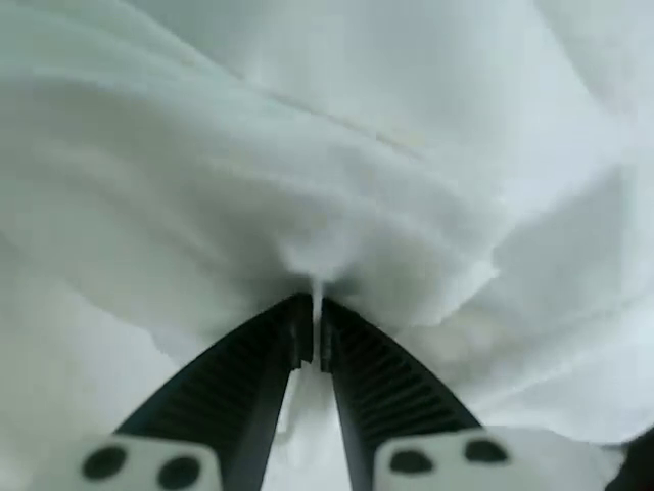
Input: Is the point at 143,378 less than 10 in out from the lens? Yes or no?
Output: yes
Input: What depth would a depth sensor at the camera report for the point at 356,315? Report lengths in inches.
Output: 4.7 in
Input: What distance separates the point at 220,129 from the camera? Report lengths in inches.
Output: 4.0 in
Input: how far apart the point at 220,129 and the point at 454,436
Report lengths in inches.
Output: 3.1 in
